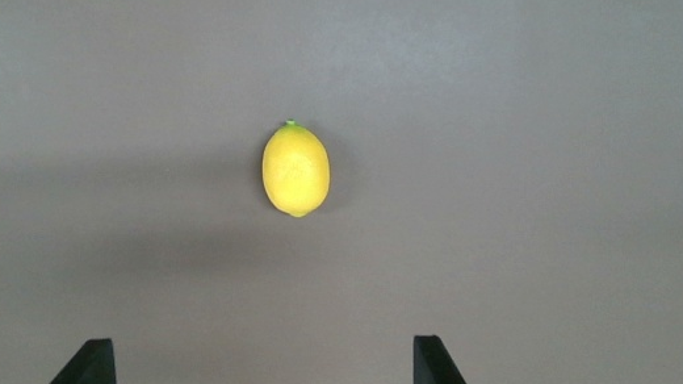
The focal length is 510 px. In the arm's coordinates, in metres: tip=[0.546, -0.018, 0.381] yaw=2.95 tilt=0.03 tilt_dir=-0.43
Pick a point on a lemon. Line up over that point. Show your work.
Lemon: at (297, 166)
Going straight down, the gripper lands at: (294, 184)
Error right in the image ≈ 0.004 m
Error up in the image ≈ 0.017 m
Image right, in the arm's axes = (cos(yaw), sin(yaw)) = (cos(2.95), sin(2.95)) = (-0.982, 0.190)
Image up, in the arm's axes = (-sin(yaw), cos(yaw)) = (-0.190, -0.982)
Move = error right * image right + error up * image up = 0.004 * (-0.982, 0.190) + 0.017 * (-0.190, -0.982) = (-0.007, -0.016) m
New position = tip + move = (0.546, -0.018) + (-0.007, -0.016) = (0.539, -0.034) m
Distance to move = sqrt((-0.007)^2 + (-0.016)^2) = 0.017 m
Lined up already (within 0.02 m)? 0.017 < 0.02, so yes
